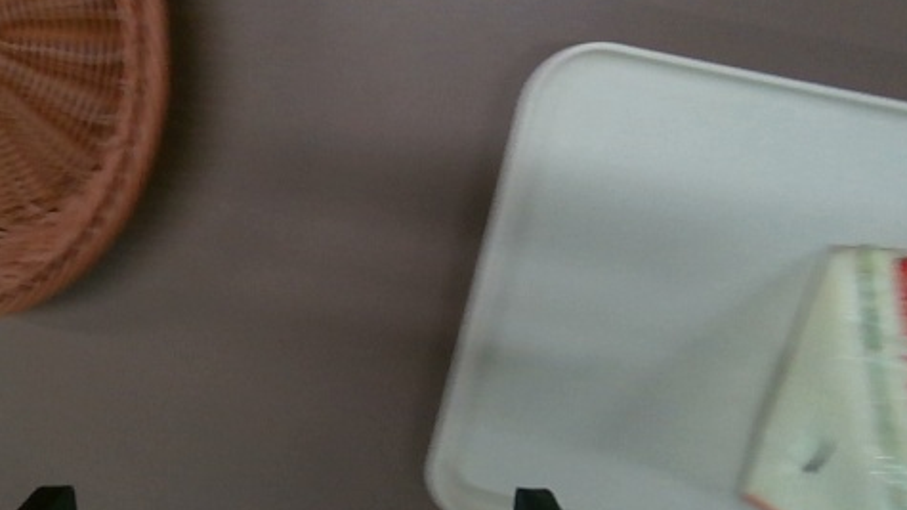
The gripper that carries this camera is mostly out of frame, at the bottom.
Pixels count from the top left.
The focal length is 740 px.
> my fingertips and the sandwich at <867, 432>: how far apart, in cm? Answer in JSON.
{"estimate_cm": 33.9}
